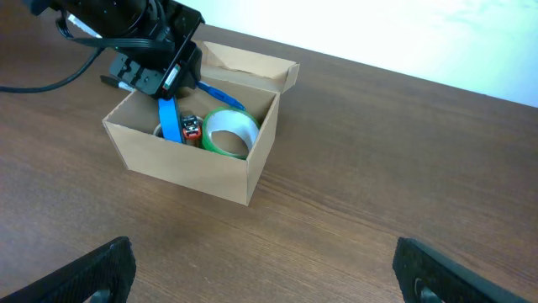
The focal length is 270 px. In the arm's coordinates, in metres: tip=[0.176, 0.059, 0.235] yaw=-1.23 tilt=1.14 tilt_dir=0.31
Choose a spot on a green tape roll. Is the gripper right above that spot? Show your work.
Green tape roll: at (229, 132)
Where the gripper would land: below the picture
Gap right in the picture: about -0.050 m
Gap up in the picture: about 0.279 m
Picture right, in the arm's axes = (cos(yaw), sin(yaw)) = (cos(-1.23), sin(-1.23)) = (0.334, -0.942)
Picture up, in the arm's axes = (-sin(yaw), cos(yaw)) = (0.942, 0.334)
Move = gap right * picture right + gap up * picture up = -0.050 * (0.334, -0.942) + 0.279 * (0.942, 0.334) = (0.246, 0.140) m
New position = tip + move = (0.176, 0.059) + (0.246, 0.140) = (0.422, 0.199) m
Distance to move = sqrt(0.246^2 + 0.140^2) = 0.283 m
Lined up (within 0.02 m)? 0.283 >= 0.02, so no
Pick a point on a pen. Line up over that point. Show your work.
Pen: at (220, 94)
Where the gripper would land: below the picture
Gap right in the picture: about -0.060 m
Gap up in the picture: about 0.288 m
Picture right, in the arm's axes = (cos(yaw), sin(yaw)) = (cos(-1.23), sin(-1.23)) = (0.334, -0.942)
Picture up, in the arm's axes = (-sin(yaw), cos(yaw)) = (0.942, 0.334)
Move = gap right * picture right + gap up * picture up = -0.060 * (0.334, -0.942) + 0.288 * (0.942, 0.334) = (0.251, 0.153) m
New position = tip + move = (0.176, 0.059) + (0.251, 0.153) = (0.427, 0.212) m
Distance to move = sqrt(0.251^2 + 0.153^2) = 0.294 m
Lined up before moving (within 0.02 m)? 0.294 >= 0.02, so no
